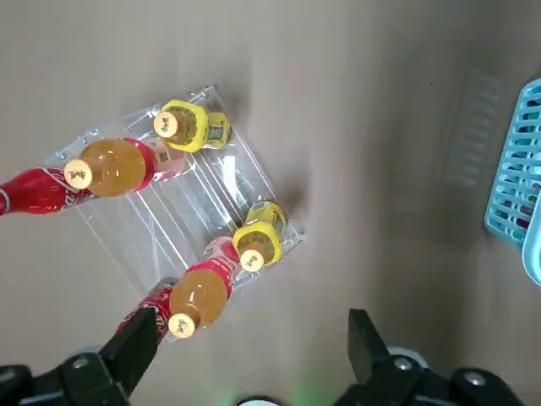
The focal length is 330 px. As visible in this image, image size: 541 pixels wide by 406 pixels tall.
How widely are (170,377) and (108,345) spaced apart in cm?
69.3

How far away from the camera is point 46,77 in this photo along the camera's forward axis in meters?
0.590

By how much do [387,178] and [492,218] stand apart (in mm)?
184

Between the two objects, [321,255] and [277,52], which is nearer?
[277,52]

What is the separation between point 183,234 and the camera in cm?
62.8

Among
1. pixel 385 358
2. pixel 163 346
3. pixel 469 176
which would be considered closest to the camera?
pixel 385 358

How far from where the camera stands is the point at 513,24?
512 mm

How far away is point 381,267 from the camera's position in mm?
610

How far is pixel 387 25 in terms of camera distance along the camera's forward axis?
1.728 ft

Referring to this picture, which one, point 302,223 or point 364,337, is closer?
point 364,337

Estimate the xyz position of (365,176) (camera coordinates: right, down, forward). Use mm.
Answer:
(165, -55, 579)

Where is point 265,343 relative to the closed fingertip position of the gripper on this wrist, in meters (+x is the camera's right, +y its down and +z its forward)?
(-0.004, 0.226, 0.508)

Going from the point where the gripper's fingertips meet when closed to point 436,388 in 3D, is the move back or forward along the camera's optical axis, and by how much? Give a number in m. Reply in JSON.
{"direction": "back", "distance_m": 0.064}

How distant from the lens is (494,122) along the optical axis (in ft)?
1.780

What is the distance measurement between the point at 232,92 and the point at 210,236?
0.265 metres

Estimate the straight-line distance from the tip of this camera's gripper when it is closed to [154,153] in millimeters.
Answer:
315

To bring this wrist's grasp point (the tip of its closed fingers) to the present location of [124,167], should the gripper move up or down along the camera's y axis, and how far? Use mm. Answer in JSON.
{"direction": "up", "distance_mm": 94}

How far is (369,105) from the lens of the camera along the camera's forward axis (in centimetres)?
55.4

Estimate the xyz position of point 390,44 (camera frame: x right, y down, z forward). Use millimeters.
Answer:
(194, -267, 532)

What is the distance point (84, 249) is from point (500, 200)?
2.525ft

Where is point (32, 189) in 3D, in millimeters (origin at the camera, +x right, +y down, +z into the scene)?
(-240, -18, 325)

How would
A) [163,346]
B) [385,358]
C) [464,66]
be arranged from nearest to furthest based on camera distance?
[385,358] < [464,66] < [163,346]

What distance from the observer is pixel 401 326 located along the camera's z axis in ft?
2.069

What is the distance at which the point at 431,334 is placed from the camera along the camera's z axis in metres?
0.629

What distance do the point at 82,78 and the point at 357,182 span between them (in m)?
0.527

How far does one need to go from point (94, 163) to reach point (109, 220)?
35.5cm
